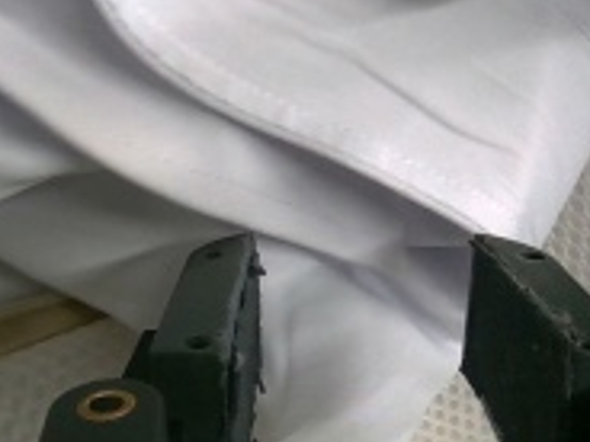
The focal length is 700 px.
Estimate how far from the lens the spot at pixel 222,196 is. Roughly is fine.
Around 0.11 m

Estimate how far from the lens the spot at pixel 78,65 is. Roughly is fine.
Around 0.11 m

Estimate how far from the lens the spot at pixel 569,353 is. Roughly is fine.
Around 0.07 m

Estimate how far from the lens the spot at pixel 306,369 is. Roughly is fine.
Around 0.14 m

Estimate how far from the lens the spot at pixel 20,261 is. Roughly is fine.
Around 0.11 m

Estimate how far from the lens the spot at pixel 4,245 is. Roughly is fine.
Around 0.11 m

